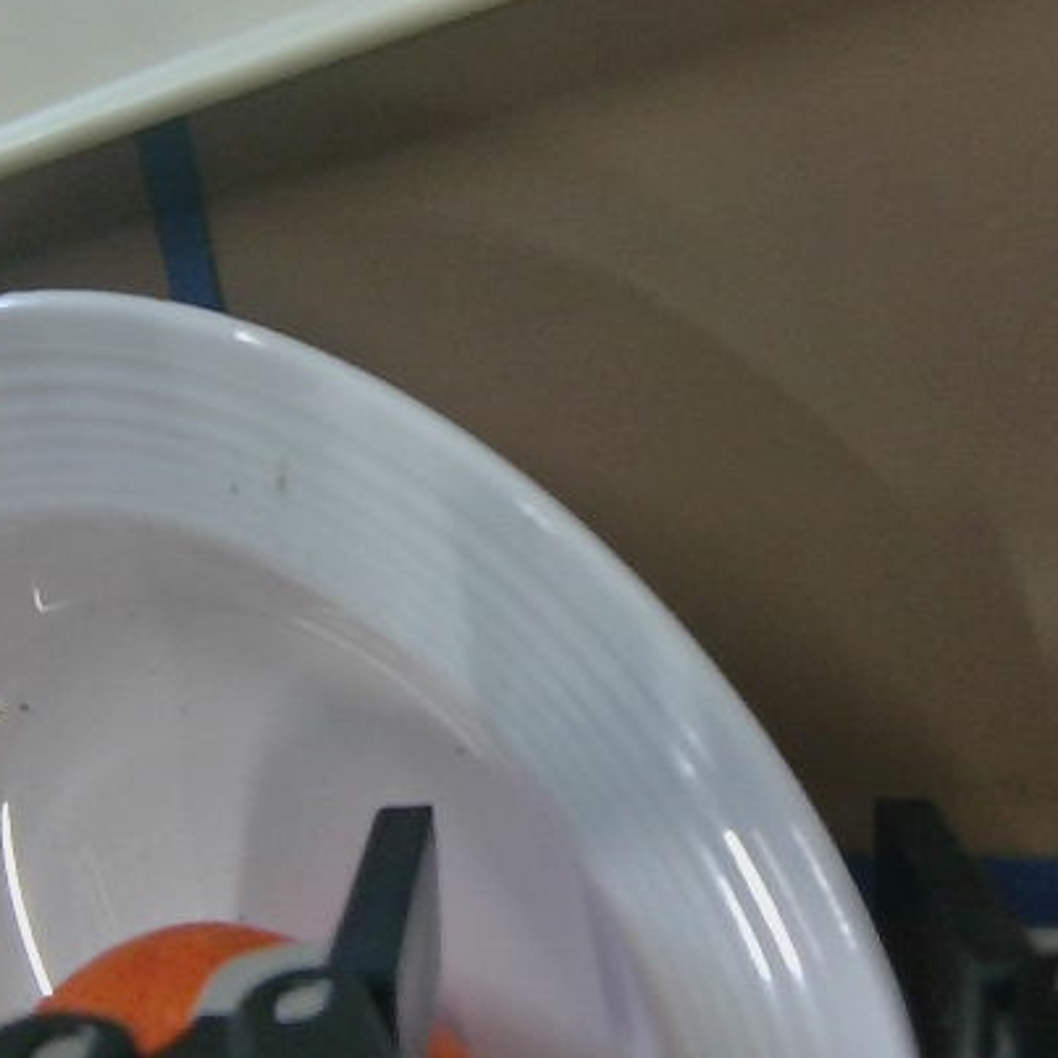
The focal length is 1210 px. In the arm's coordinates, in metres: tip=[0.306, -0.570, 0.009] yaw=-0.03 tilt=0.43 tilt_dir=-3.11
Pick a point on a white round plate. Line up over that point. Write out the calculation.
White round plate: at (108, 592)
Going straight down, the gripper lands at: (651, 875)
Offset right in the picture: about -0.086 m
Offset up in the picture: about 0.031 m
Picture right, in the arm's axes = (cos(yaw), sin(yaw)) = (cos(-0.03), sin(-0.03)) = (1.000, -0.030)
Picture up, in the arm's axes = (-sin(yaw), cos(yaw)) = (0.030, 1.000)
Move = offset right * picture right + offset up * picture up = -0.086 * (1.000, -0.030) + 0.031 * (0.030, 1.000) = (-0.085, 0.034) m
New position = tip + move = (0.306, -0.570) + (-0.085, 0.034) = (0.221, -0.536) m
Length of the move = sqrt((-0.085)^2 + 0.034^2) = 0.092 m
Lined up to begin with (within 0.02 m)? 0.092 >= 0.02, so no
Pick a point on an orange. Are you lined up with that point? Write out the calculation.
Orange: at (148, 980)
Going straight down, the gripper lands at: (651, 875)
Offset right in the picture: about -0.066 m
Offset up in the picture: about -0.017 m
Picture right, in the arm's axes = (cos(yaw), sin(yaw)) = (cos(-0.03), sin(-0.03)) = (1.000, -0.030)
Picture up, in the arm's axes = (-sin(yaw), cos(yaw)) = (0.030, 1.000)
Move = offset right * picture right + offset up * picture up = -0.066 * (1.000, -0.030) + (-0.017) * (0.030, 1.000) = (-0.067, -0.015) m
New position = tip + move = (0.306, -0.570) + (-0.067, -0.015) = (0.239, -0.585) m
Length of the move = sqrt((-0.067)^2 + (-0.015)^2) = 0.069 m
Lined up (within 0.02 m)? 0.069 >= 0.02, so no
